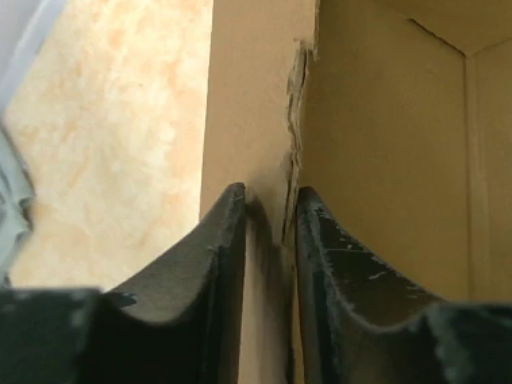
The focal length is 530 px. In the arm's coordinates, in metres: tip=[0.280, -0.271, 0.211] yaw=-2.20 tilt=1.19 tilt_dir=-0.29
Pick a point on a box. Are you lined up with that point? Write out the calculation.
Box: at (499, 137)
Going straight down, the gripper lands at: (276, 200)
Offset right in the picture ≈ 0.014 m
Offset up in the picture ≈ 0.039 m
Picture right, in the arm's axes = (cos(yaw), sin(yaw)) = (cos(-2.20), sin(-2.20)) = (-0.589, -0.808)
Picture up, in the arm's axes = (-sin(yaw), cos(yaw)) = (0.808, -0.589)
Move = offset right · picture right + offset up · picture up = 0.014 · (-0.589, -0.808) + 0.039 · (0.808, -0.589) = (0.023, -0.034) m
Target = tip + move = (0.280, -0.271) + (0.023, -0.034) = (0.303, -0.305) m
Length of the move = √(0.023² + (-0.034)²) = 0.041 m
Lined up (within 0.02 m)? 0.041 ≥ 0.02, so no
